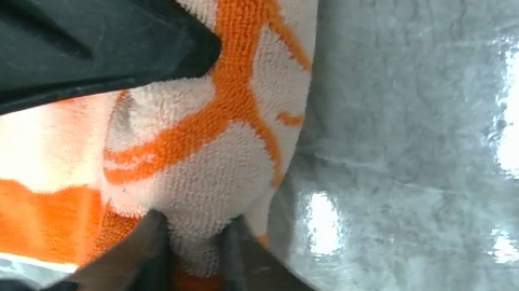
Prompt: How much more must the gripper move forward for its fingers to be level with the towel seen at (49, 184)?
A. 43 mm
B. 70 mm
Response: A

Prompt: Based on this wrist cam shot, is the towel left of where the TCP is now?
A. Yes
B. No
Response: A

